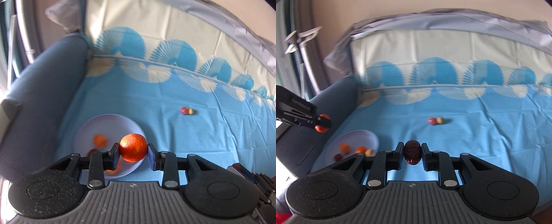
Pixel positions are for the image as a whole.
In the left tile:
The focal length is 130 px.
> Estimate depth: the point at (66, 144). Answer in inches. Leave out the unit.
12.8
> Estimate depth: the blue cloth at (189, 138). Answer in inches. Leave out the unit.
15.9
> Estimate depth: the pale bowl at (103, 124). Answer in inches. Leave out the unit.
15.1
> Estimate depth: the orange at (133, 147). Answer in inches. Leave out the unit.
5.2
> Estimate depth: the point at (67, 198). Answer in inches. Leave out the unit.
1.7
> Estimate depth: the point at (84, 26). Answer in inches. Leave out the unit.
19.3
